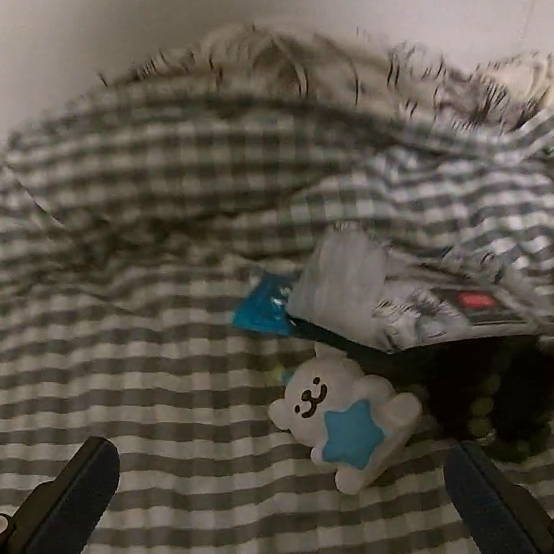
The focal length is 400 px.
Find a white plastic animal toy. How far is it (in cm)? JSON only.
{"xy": [354, 421], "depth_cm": 13.2}
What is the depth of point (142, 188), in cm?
18.1
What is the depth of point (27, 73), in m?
0.15
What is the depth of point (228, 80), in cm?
17.3
